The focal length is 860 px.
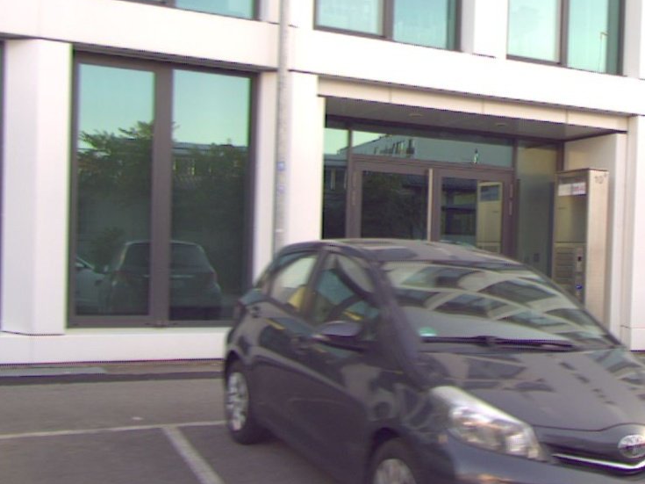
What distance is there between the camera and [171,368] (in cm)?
921

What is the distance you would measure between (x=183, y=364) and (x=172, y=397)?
1820 millimetres

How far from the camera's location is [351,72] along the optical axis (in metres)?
10.5

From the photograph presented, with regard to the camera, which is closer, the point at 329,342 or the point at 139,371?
the point at 329,342

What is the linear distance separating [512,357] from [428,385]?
52 centimetres

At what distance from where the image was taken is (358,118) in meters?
12.0

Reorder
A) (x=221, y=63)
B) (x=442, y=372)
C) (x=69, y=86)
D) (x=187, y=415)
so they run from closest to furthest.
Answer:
1. (x=442, y=372)
2. (x=187, y=415)
3. (x=69, y=86)
4. (x=221, y=63)

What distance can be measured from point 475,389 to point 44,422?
409cm

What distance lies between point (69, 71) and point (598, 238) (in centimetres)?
733

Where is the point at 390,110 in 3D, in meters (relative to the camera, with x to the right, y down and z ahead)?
(0.94, -1.70, 11.64)

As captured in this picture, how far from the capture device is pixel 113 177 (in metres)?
26.3

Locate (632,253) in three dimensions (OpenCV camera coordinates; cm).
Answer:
(441, 15, 1192)

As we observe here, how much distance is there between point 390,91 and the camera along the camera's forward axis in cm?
1084

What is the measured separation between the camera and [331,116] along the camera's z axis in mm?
11996

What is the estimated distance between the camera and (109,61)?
32.1 ft

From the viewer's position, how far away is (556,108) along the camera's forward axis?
38.5 ft

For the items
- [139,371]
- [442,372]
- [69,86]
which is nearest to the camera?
[442,372]

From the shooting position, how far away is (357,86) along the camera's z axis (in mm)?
10672

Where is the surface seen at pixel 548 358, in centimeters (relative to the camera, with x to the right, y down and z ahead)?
(112, 55, 417)

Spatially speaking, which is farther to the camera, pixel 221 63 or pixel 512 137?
pixel 512 137

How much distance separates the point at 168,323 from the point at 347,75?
3550 millimetres

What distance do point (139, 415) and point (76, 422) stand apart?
1.61 ft

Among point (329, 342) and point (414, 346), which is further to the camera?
point (329, 342)
